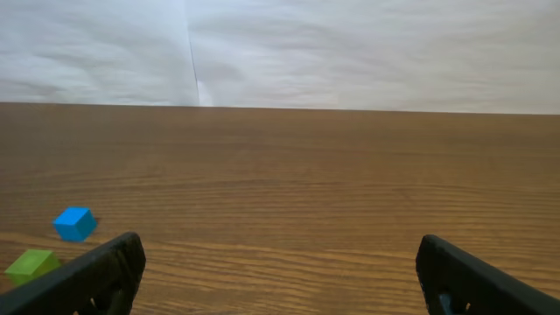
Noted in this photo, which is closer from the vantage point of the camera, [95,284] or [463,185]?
[95,284]

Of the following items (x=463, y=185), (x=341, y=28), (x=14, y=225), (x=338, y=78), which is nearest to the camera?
(x=14, y=225)

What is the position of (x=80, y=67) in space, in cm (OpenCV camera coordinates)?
(-43.5, -20.5, 62.6)

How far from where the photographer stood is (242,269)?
0.292 m

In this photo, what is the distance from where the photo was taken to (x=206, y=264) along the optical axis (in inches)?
11.70

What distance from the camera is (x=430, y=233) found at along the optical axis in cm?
33.2

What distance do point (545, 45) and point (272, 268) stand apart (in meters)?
0.636

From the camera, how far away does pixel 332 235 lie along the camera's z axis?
13.00 inches

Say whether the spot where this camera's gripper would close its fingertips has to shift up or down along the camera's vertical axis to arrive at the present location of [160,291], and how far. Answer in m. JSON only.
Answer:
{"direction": "down", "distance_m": 0.095}

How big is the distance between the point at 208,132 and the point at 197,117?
0.255ft

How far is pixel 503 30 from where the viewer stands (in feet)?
1.690

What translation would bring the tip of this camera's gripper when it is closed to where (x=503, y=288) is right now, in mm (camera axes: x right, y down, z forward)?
(51, -1, -34)

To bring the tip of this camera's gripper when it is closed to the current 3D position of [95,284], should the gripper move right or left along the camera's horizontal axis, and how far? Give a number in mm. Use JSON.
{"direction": "left", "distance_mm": 48}

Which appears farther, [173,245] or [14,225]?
[14,225]

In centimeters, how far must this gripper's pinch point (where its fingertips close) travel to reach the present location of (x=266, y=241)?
23.3

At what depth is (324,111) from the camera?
0.623 metres

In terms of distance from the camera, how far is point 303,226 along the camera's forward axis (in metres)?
0.343

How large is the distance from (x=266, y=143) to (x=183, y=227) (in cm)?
21.9

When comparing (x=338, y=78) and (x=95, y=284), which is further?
(x=338, y=78)

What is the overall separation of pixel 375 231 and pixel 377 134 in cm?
25.2

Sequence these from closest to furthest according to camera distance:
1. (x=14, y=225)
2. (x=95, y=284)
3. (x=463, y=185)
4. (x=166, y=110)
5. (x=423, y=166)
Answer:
1. (x=95, y=284)
2. (x=14, y=225)
3. (x=463, y=185)
4. (x=423, y=166)
5. (x=166, y=110)

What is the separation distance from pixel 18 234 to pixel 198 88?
0.404m

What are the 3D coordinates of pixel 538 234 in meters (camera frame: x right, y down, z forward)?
(0.300, 0.086, 0.329)

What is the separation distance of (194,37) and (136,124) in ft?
0.689

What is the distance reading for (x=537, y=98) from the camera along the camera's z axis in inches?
22.92

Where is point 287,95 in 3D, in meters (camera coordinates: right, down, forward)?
(0.019, -0.140, 0.621)

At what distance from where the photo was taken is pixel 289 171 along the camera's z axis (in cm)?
43.8
